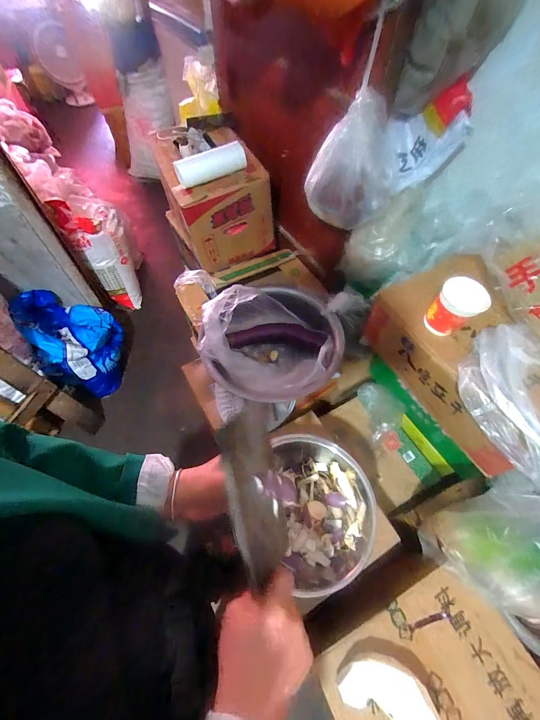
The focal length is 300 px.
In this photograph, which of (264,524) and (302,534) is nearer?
(264,524)

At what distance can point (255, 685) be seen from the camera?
25.3 cm

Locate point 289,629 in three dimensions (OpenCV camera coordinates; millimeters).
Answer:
(18, 245, 275)

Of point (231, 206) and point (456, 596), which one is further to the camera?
point (231, 206)

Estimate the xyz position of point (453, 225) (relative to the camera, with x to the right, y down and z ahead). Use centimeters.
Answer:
(41.6, -30.4, 68.3)

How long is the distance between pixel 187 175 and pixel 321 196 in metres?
0.422

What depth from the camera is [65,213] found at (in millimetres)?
1322

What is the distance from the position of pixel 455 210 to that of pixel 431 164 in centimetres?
12.1

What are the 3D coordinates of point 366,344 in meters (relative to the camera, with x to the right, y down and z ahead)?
(0.256, -0.042, 0.802)

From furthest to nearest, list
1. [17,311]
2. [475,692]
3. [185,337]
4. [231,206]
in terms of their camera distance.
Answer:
[185,337]
[17,311]
[231,206]
[475,692]

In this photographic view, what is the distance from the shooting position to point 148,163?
7.529ft

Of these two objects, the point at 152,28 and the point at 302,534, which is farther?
the point at 152,28

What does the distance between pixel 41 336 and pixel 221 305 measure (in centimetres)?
92.2

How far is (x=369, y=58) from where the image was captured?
0.492m

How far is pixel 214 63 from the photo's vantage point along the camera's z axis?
116.8 centimetres

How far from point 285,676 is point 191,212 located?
3.200 feet

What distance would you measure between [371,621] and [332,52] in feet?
3.243

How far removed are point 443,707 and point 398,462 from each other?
40.2 cm

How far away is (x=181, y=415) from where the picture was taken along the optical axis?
55.69 inches

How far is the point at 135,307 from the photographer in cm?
162.8

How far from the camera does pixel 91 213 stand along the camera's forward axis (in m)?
1.461

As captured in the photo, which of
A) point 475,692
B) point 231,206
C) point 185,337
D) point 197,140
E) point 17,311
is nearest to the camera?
point 475,692

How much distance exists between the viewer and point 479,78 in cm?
53.6
